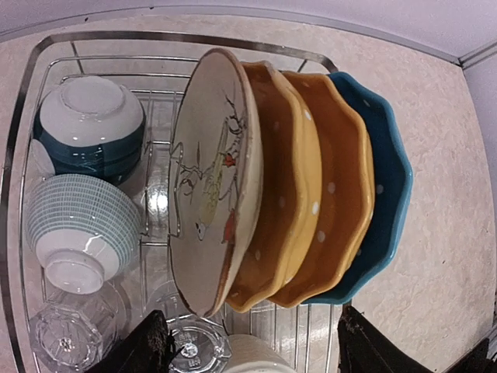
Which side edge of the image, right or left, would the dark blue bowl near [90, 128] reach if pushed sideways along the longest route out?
Right.
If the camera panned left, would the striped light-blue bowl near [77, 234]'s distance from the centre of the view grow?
No.
